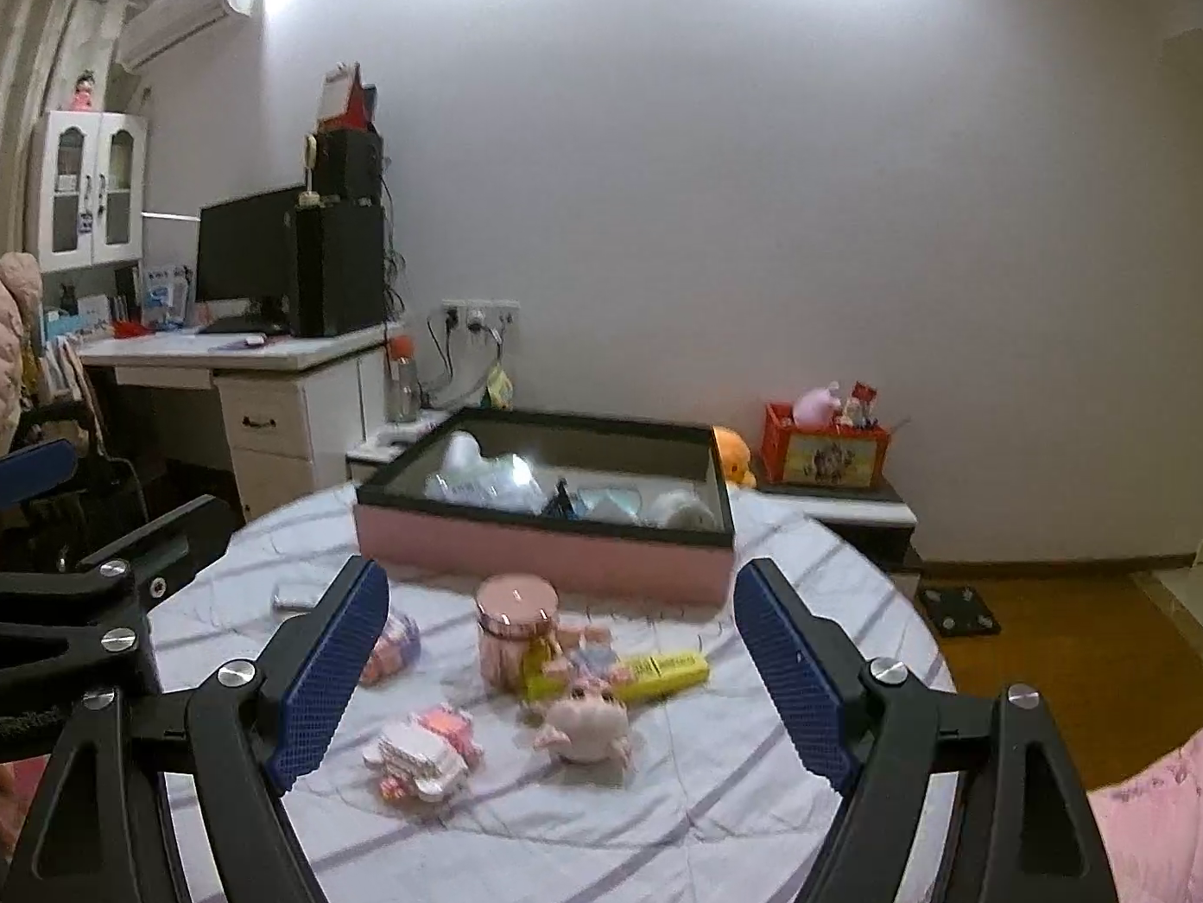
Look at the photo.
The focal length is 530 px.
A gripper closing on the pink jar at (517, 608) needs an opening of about 4.0 centimeters.
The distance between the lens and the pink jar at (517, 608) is 27.2 centimeters.
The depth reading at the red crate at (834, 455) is 124.3 centimeters.
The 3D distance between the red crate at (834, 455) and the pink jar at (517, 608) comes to 121.9 centimeters.
